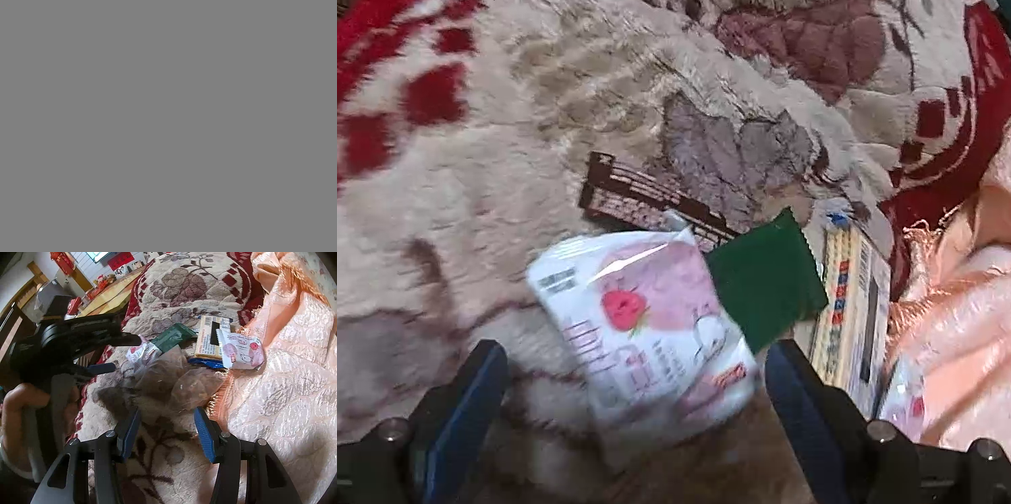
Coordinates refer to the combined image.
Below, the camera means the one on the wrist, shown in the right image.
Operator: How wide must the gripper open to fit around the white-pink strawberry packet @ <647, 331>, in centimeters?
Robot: Something like 5.1 centimeters.
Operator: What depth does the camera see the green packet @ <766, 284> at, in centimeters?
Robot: 17.0 centimeters.
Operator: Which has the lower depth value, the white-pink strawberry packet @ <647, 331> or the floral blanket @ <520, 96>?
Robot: I'd say the white-pink strawberry packet.
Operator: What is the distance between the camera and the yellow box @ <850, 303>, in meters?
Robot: It's roughly 0.187 meters from the lens.
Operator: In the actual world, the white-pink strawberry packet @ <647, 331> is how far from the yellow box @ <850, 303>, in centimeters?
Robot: 12.1 centimeters
